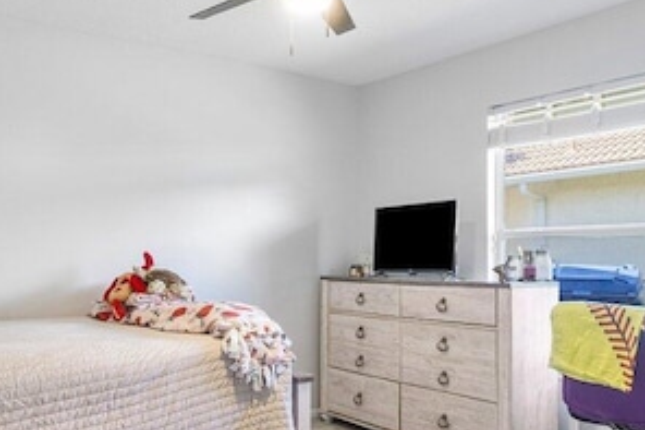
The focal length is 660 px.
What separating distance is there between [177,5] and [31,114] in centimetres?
99

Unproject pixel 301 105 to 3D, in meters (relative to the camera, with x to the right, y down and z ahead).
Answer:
(-0.16, -0.75, 4.74)

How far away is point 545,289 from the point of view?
3573 millimetres

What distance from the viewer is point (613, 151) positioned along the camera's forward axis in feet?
12.0

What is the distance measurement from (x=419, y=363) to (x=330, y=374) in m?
0.87

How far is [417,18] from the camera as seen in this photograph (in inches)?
144

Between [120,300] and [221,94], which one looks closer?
[120,300]

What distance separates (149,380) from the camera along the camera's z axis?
222cm

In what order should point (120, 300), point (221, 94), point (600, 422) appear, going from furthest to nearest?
point (221, 94) → point (120, 300) → point (600, 422)

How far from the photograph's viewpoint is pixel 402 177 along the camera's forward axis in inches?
185

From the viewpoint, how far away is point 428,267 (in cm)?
415

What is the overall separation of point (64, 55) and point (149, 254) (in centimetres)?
120

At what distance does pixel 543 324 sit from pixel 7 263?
287cm

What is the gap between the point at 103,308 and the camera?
3.37 meters

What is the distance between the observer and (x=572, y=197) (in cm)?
387

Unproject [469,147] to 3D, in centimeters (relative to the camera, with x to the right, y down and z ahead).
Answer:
(90, -41, 428)

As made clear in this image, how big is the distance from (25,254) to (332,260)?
2198 mm

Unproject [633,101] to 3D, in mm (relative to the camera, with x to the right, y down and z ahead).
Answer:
(1565, -560, 3577)

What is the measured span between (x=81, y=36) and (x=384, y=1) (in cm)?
170

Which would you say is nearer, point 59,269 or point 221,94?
point 59,269

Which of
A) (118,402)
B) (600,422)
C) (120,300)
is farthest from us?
(120,300)

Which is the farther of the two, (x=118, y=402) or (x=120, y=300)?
(x=120, y=300)

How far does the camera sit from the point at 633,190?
11.8 ft
